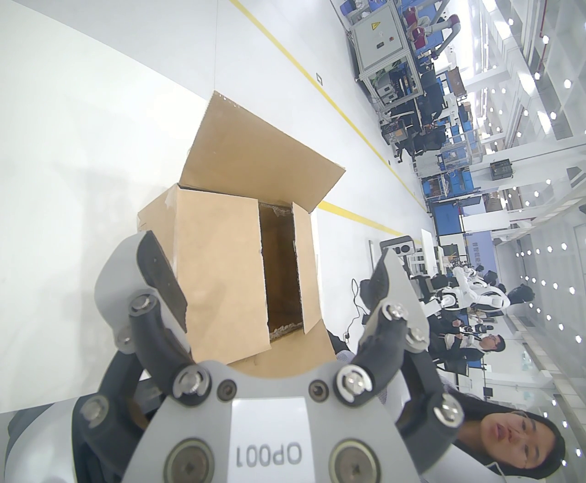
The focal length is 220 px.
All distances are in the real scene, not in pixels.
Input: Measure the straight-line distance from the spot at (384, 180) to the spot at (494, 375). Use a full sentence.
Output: The vector from the spot at (384, 180) to the spot at (494, 375) has a length of 17.8 feet.
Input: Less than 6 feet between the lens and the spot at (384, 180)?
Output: No
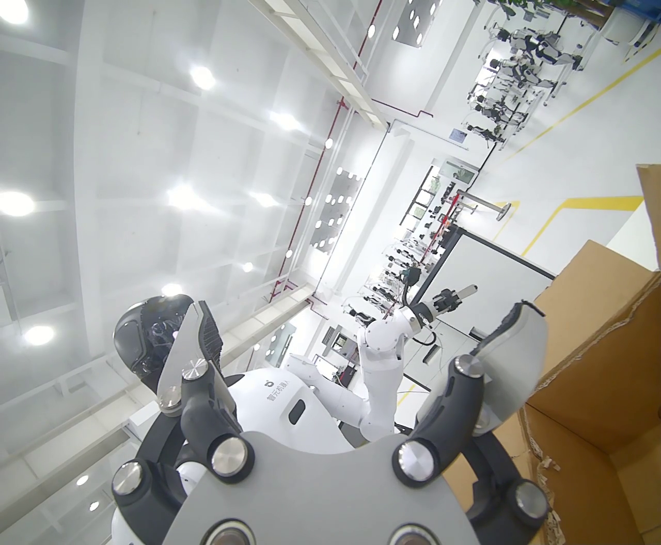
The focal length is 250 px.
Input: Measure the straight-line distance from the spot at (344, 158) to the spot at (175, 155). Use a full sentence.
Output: The vector from the spot at (344, 158) to the spot at (175, 155) has a length of 12.3 feet.
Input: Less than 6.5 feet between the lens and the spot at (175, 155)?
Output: No
